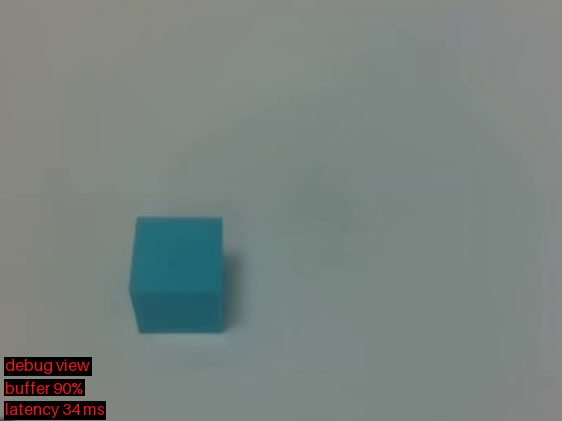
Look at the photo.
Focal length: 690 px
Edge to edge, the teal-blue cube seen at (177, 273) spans 45mm.
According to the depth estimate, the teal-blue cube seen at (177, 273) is 328mm from the camera.
